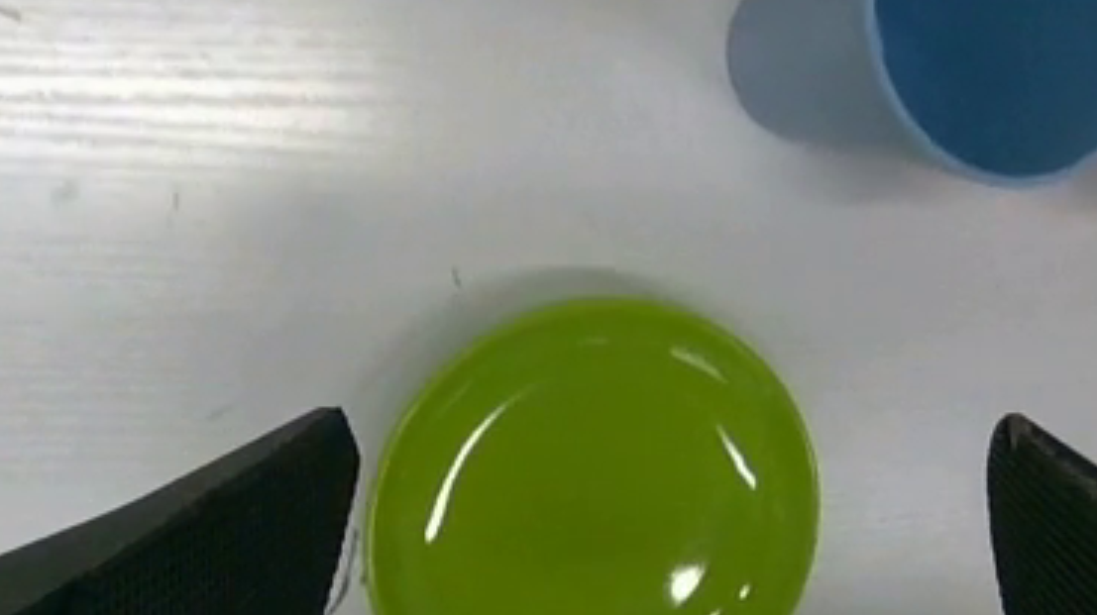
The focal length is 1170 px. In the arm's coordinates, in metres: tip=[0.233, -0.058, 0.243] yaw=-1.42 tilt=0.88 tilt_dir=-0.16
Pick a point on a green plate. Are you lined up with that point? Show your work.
Green plate: pixel (596, 521)
Where the gripper would land if lowered vertically: (437, 309)
Error right in the picture: about 0.051 m
Error up in the picture: about -0.071 m
Picture right, in the arm's axes = (cos(yaw), sin(yaw)) = (cos(-1.42), sin(-1.42)) = (0.150, -0.989)
Picture up, in the arm's axes = (-sin(yaw), cos(yaw)) = (0.989, 0.150)
Move = error right * picture right + error up * picture up = 0.051 * (0.150, -0.989) + (-0.071) * (0.989, 0.150) = (-0.063, -0.061) m
Target = tip + move = (0.233, -0.058) + (-0.063, -0.061) = (0.170, -0.119) m
Length of the move = sqrt((-0.063)^2 + (-0.061)^2) = 0.088 m
Lined up (within 0.02 m)? 0.088 >= 0.02, so no
